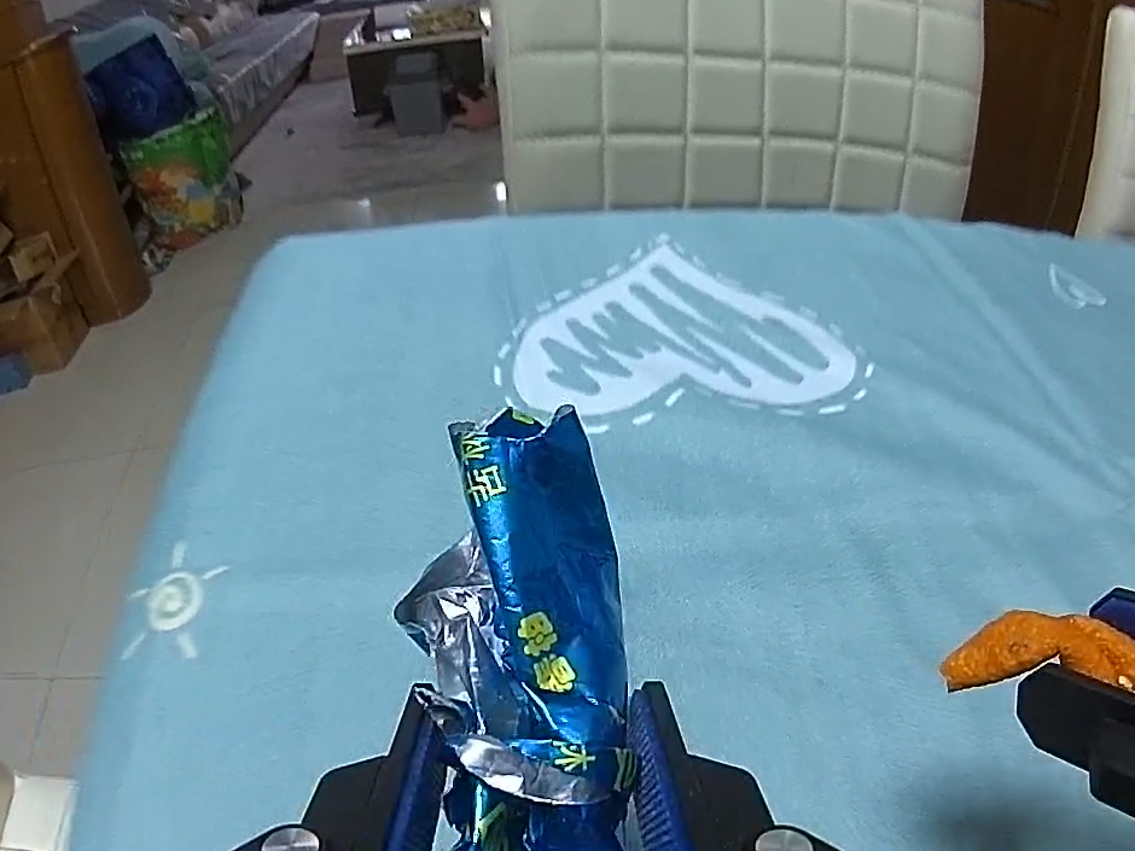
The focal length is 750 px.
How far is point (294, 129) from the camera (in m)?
2.914
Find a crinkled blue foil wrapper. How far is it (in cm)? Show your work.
Pixel: (516, 616)
Edges: (421, 698), (625, 693)
Size in the image = √((625 - 421)² + (698 - 693)²) = 204 px
Actual size ≈ 2.9 cm
Distance from the camera = focal length · actual size / size in the image = 750 · 2.9 / 204 = 10.7 cm
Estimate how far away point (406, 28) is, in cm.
265.9
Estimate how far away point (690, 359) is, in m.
0.311
